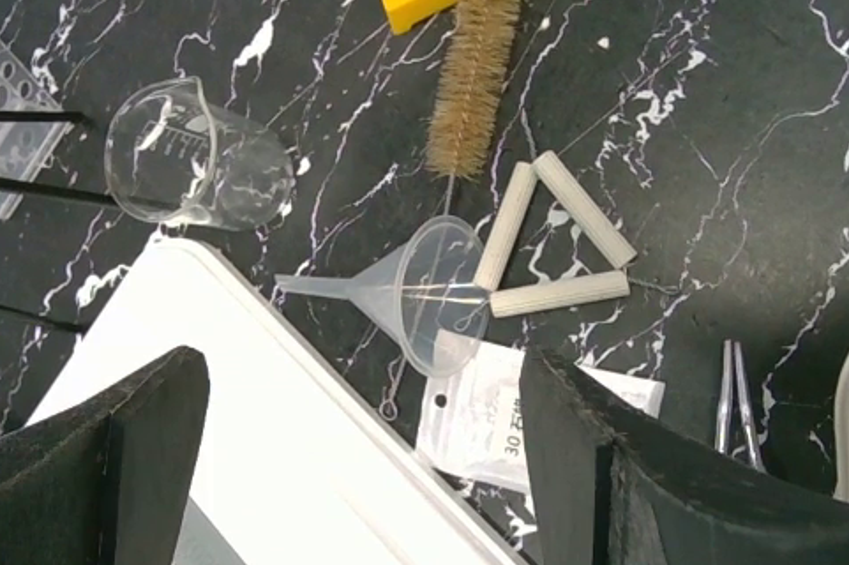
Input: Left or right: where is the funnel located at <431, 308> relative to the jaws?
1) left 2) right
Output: 2
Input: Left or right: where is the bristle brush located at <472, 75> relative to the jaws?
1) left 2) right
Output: 2
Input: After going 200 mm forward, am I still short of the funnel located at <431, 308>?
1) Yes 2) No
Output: 2
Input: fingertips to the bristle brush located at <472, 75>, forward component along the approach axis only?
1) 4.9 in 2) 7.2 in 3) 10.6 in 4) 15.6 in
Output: 2
